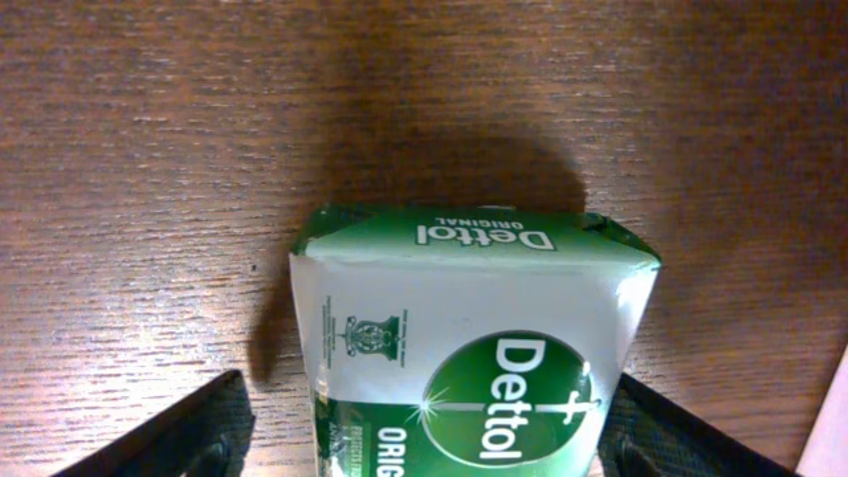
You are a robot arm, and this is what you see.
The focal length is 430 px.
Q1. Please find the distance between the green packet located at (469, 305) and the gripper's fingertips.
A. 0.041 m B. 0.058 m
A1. A

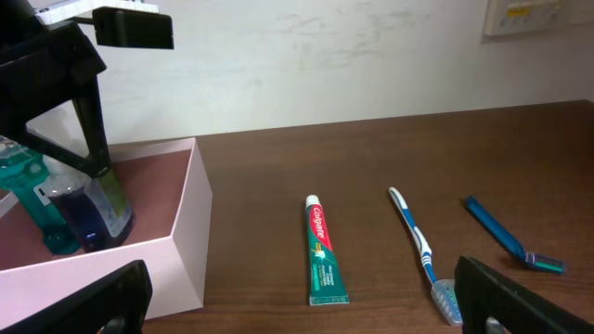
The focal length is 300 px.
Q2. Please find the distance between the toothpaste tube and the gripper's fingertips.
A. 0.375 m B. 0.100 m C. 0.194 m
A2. C

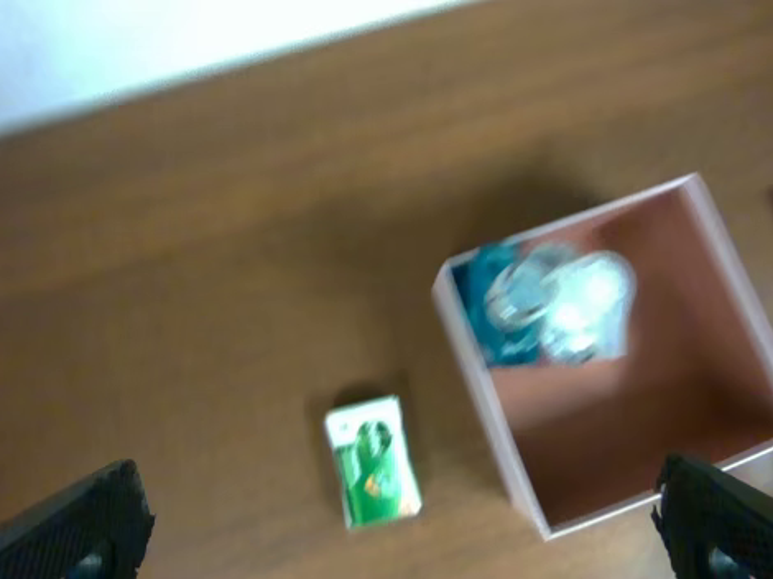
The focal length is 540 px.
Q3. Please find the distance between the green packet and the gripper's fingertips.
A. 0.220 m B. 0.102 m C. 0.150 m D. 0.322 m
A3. D

